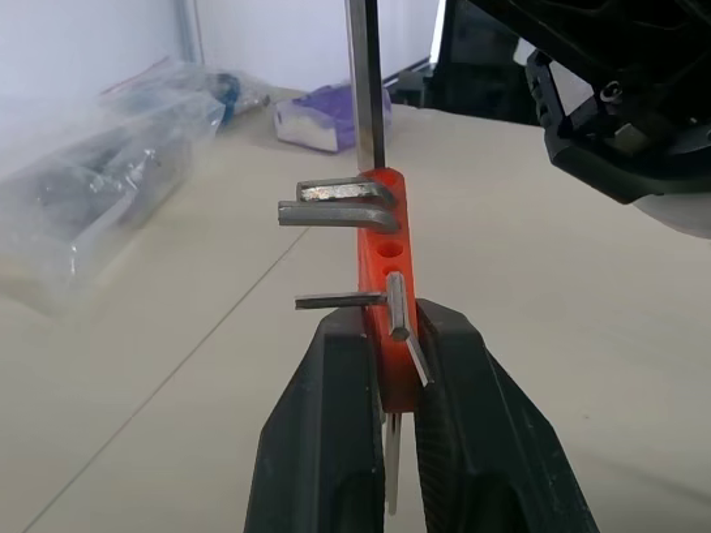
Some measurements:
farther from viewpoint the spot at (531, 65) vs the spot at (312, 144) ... The spot at (312, 144).
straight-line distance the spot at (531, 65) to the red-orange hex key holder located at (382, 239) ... 2.8 in.
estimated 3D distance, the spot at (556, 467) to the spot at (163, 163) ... 18.2 in.
